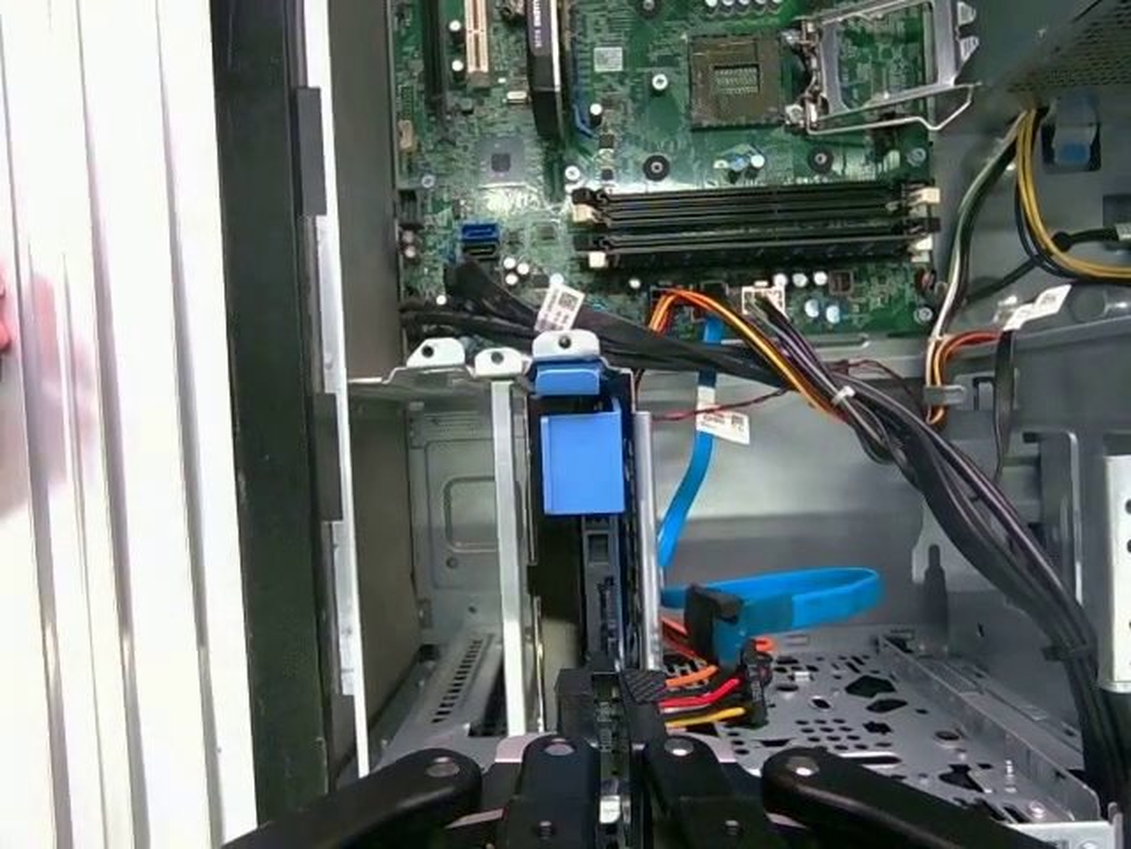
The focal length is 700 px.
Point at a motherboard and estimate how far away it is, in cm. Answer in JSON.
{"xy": [610, 149], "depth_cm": 32.2}
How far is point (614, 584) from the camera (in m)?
0.189
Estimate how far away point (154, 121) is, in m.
0.347
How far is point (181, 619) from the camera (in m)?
0.351
